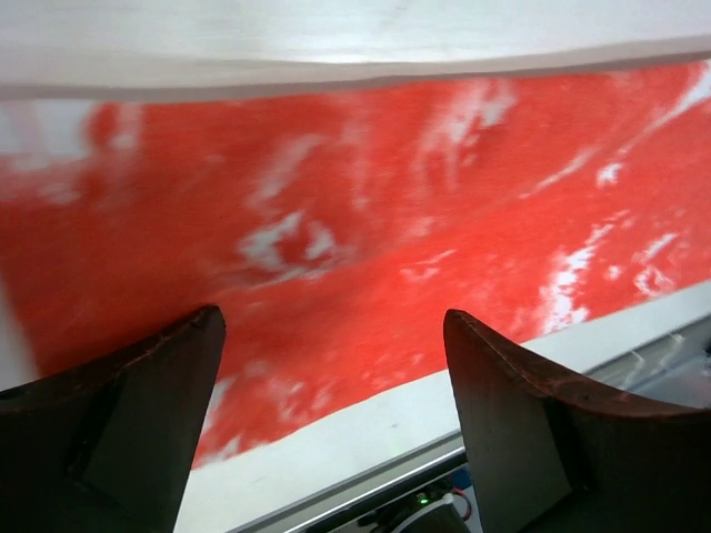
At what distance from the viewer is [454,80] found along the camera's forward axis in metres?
0.136

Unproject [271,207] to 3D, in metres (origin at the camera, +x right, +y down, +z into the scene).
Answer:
(-0.022, -0.019, 0.128)

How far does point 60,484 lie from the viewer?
0.070 meters

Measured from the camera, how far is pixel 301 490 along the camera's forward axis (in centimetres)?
27.6

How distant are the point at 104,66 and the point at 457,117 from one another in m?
0.102

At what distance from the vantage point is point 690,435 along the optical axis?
4.5 centimetres

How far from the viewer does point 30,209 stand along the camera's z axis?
0.093m

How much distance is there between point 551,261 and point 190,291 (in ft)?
0.606

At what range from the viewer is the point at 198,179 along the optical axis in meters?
0.108

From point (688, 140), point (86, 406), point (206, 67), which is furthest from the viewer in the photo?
point (688, 140)

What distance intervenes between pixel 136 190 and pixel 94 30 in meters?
0.033

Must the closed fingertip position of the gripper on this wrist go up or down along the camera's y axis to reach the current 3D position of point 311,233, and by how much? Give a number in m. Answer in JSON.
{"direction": "up", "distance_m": 0.029}

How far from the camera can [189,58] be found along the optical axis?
10.1 centimetres

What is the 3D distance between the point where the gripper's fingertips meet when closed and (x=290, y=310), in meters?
0.018

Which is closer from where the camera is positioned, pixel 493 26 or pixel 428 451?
pixel 493 26

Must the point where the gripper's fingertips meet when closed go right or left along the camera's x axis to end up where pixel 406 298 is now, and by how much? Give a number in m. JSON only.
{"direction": "right", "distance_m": 0.031}

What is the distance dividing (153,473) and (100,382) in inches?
1.23

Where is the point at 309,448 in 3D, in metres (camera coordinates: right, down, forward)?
(-0.021, 0.100, 0.244)

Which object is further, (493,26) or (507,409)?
(493,26)

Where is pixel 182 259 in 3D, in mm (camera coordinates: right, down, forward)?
(-46, -3, 122)

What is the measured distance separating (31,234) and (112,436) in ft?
0.162

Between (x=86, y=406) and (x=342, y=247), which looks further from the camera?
(x=342, y=247)

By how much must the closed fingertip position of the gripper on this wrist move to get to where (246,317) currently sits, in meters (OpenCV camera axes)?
(-0.030, -0.001, 0.002)

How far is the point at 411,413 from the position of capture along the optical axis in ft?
0.914

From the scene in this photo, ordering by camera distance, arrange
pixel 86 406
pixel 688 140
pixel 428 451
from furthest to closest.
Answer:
pixel 428 451 > pixel 688 140 > pixel 86 406

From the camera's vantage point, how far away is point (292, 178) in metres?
0.125

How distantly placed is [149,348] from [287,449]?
0.496 feet
